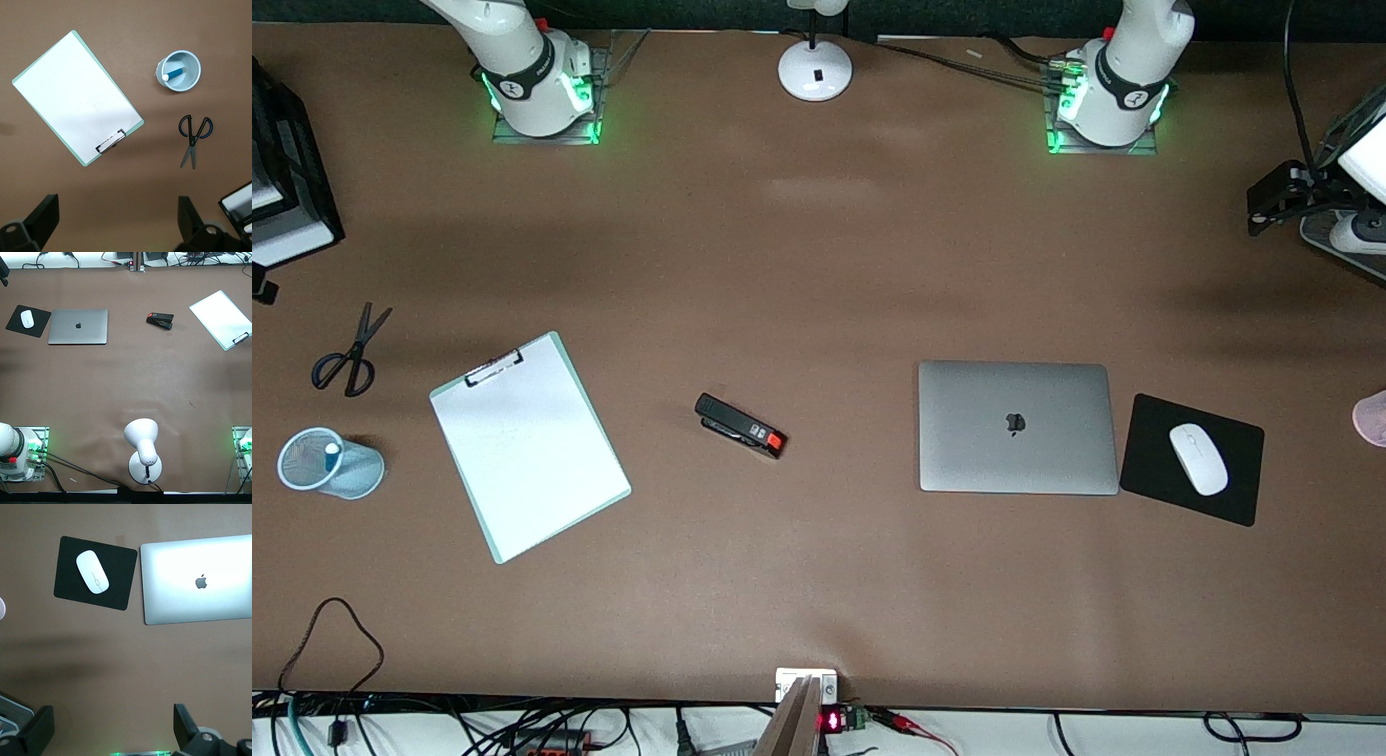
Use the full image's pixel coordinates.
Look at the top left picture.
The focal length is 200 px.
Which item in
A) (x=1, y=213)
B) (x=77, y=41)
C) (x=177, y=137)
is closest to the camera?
(x=77, y=41)

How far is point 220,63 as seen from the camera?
21.24 inches

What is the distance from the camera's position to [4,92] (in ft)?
1.846

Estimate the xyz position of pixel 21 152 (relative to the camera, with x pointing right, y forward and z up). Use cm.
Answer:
(-30.1, 59.6, -7.5)

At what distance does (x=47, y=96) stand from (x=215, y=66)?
0.465 meters

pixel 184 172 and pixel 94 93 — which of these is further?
pixel 184 172

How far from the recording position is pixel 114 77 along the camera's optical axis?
55.1 centimetres

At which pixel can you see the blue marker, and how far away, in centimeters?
[175, 73], 51.5 centimeters

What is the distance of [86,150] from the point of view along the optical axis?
0.591 m

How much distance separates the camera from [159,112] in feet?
1.866

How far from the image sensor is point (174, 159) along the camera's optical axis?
23.48 inches

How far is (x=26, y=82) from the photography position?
0.555m

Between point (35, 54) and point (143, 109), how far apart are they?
0.322m

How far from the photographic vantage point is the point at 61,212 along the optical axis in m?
0.634

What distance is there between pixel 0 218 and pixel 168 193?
1.731 ft

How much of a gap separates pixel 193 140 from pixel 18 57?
0.528 m

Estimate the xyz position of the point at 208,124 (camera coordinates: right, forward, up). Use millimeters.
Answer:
(236, 573, 4)
